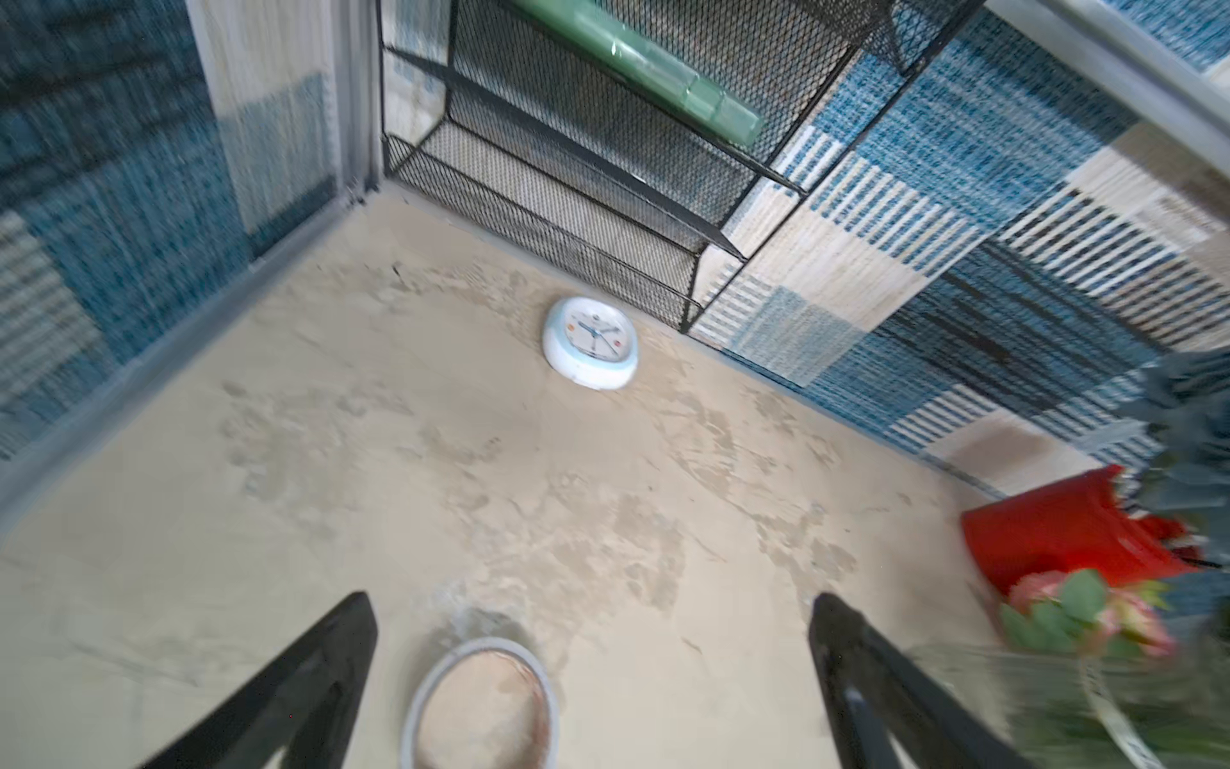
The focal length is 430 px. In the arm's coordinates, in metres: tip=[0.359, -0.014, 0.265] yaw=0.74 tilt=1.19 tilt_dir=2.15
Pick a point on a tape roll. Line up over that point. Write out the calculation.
Tape roll: at (478, 706)
Spot straight below the gripper: (457, 702)
Gap right in the image ≈ 0.013 m
Gap up in the image ≈ -0.002 m
Image right, in the arm's axes = (cos(yaw), sin(yaw)) = (cos(0.74), sin(0.74)) = (0.738, 0.674)
Image up, in the arm's axes = (-sin(yaw), cos(yaw)) = (-0.674, 0.738)
Move = gap right × image right + gap up × image up = 0.013 × (0.738, 0.674) + (-0.002) × (-0.674, 0.738) = (0.011, 0.007) m
Target = tip + move = (0.359, -0.014) + (0.011, 0.007) = (0.370, -0.007) m
Distance to move = √(0.011² + 0.007²) = 0.013 m
Lined up already (within 0.02 m)? 0.013 < 0.02, so yes
